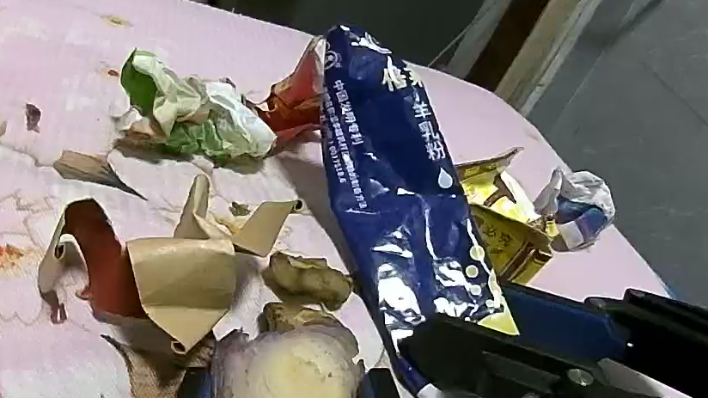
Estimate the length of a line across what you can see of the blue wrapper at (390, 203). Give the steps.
Actual span ≈ 4.3 cm
Opposite edges: (337, 224), (458, 178)
Apparent span = √((458 − 337)² + (224 − 178)²) = 129 px
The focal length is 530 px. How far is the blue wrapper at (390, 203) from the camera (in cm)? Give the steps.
Distance from the camera = focal length × actual span / apparent span = 530 × 4.3 / 129 = 17.7 cm
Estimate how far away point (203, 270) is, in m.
0.112
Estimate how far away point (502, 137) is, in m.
0.308
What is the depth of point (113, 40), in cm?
22.1
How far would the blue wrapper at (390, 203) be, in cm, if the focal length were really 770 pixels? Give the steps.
Distance from the camera = focal length × actual span / apparent span = 770 × 4.3 / 129 = 25.7 cm
